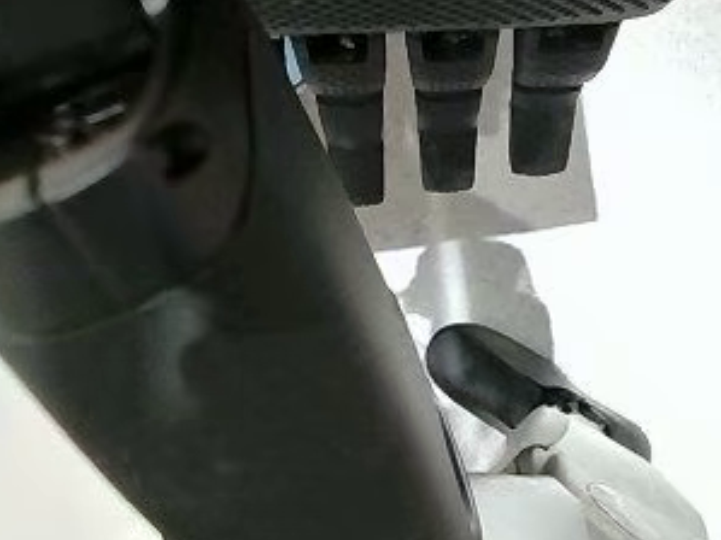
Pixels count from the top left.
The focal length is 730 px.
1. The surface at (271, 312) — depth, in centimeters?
roughly 6.2 centimeters
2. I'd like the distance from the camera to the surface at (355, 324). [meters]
roughly 0.069 meters
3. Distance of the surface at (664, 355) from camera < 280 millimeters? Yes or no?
no
